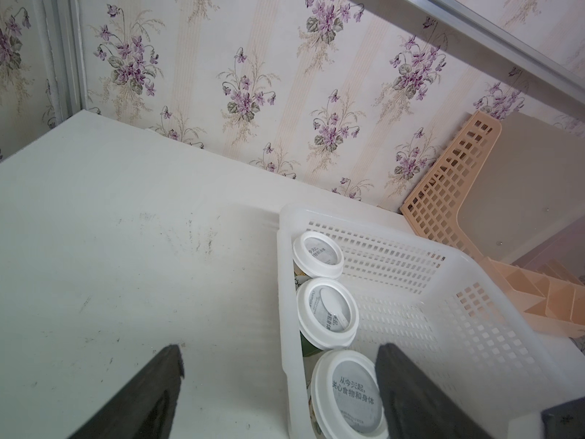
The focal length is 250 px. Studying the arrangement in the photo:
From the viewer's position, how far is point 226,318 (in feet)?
0.953

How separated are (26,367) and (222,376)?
164mm

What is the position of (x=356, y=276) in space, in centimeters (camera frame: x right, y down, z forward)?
(10.0, 8.4, 39.7)

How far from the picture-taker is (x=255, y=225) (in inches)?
16.91

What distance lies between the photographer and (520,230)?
0.482 m

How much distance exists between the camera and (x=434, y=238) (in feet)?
1.965

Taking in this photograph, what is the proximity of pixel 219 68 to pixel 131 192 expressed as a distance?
0.279 metres

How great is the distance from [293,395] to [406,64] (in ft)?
1.937

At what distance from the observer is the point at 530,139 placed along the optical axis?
20.17 inches

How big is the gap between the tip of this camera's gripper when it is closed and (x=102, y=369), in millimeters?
220

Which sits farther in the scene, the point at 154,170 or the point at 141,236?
the point at 154,170

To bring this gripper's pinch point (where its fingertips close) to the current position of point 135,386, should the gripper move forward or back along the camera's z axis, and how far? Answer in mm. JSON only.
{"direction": "back", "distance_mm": 26}

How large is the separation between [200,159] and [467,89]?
1.983 ft

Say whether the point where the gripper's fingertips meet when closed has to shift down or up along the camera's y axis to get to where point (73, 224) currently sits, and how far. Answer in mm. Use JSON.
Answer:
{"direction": "up", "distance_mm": 43}

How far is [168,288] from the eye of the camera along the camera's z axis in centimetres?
28.9

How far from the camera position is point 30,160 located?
0.335 m

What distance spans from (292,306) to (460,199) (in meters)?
0.514

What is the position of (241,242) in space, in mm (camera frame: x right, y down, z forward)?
(-82, 34, 387)

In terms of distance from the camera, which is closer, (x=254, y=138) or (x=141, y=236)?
(x=141, y=236)

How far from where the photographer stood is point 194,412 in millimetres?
218

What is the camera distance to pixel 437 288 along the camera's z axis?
0.425m

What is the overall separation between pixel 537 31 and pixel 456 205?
34.5cm

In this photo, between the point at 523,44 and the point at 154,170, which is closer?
the point at 154,170

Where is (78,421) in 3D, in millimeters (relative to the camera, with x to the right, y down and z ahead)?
(-171, 150, 189)

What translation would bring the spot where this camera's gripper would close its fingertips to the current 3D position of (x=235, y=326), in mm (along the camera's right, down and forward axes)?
(-64, 69, 192)

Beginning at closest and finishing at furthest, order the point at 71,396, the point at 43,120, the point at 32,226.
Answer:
the point at 71,396 < the point at 32,226 < the point at 43,120

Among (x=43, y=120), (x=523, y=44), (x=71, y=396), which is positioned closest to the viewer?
(x=71, y=396)
